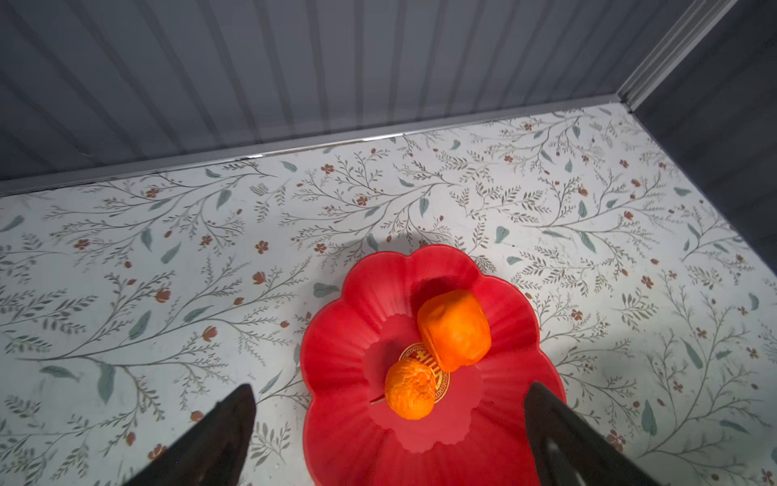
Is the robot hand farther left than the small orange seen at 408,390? yes
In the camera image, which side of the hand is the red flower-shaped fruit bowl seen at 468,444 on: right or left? right
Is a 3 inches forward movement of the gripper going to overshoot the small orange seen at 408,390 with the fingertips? no
